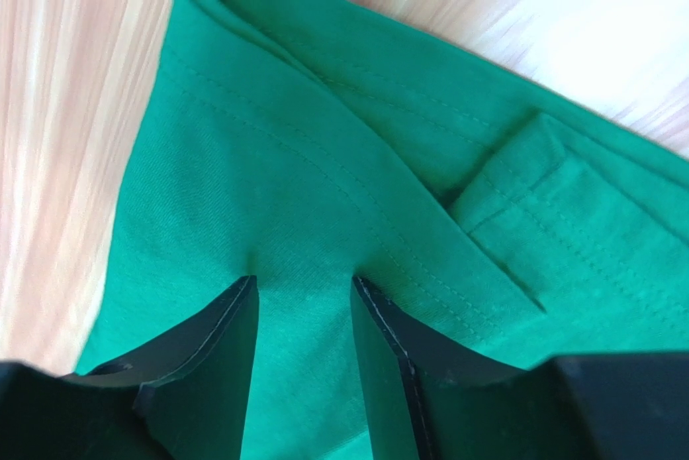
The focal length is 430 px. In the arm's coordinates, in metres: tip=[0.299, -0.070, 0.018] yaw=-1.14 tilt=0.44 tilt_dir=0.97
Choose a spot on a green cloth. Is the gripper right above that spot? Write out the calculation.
Green cloth: pixel (349, 151)
Going straight down, the gripper lands at: (311, 278)
Error right in the picture ≈ 0.012 m
Error up in the picture ≈ 0.047 m
Picture right, in the arm's axes = (cos(yaw), sin(yaw)) = (cos(-1.14), sin(-1.14)) = (0.418, -0.909)
Picture up, in the arm's axes = (-sin(yaw), cos(yaw)) = (0.909, 0.418)
Move = error right · picture right + error up · picture up = 0.012 · (0.418, -0.909) + 0.047 · (0.909, 0.418) = (0.048, 0.009) m
Target = tip + move = (0.299, -0.070) + (0.048, 0.009) = (0.347, -0.061) m
Length of the move = √(0.048² + 0.009²) = 0.049 m
Lined up (within 0.02 m)? 0.049 ≥ 0.02, so no
